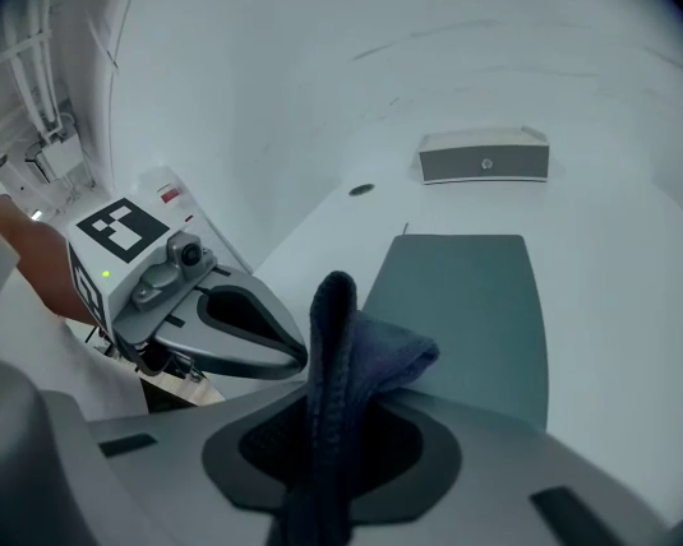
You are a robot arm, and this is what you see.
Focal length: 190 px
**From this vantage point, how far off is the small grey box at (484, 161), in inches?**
Depth: 10.6 in.

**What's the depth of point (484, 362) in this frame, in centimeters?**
The camera is 10.0 cm from point (484, 362).

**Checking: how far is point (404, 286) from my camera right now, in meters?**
0.176 m.

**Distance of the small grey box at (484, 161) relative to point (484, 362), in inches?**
Around 13.4 in.

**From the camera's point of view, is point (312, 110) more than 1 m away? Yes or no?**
no

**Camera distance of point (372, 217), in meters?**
The camera is 0.332 m from point (372, 217).

